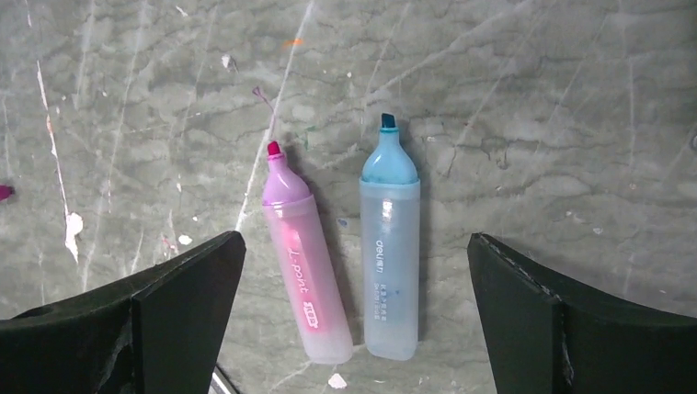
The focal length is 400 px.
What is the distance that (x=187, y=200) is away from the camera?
20.3 cm

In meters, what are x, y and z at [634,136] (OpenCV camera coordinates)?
(0.094, -0.020, 0.125)

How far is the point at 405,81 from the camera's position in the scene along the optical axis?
14.7 centimetres

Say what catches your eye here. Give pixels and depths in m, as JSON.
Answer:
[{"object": "table", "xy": [545, 83], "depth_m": 0.130}]

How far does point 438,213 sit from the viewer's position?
157 millimetres

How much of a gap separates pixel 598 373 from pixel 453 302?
10.4 centimetres

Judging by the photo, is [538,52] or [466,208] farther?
[466,208]

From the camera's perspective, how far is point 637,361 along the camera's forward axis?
54 mm

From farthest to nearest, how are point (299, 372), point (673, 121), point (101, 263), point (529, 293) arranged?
1. point (101, 263)
2. point (299, 372)
3. point (673, 121)
4. point (529, 293)

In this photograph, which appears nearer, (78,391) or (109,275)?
(78,391)

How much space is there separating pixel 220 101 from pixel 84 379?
0.13 meters

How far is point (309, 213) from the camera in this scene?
0.548 feet

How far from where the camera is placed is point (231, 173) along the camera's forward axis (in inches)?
7.41

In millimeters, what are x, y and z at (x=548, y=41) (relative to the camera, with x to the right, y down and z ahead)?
(66, -51, 126)

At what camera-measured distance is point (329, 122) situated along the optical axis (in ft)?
0.53

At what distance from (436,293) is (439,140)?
0.213 feet

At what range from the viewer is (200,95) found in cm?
18.2

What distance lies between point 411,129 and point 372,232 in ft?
0.14
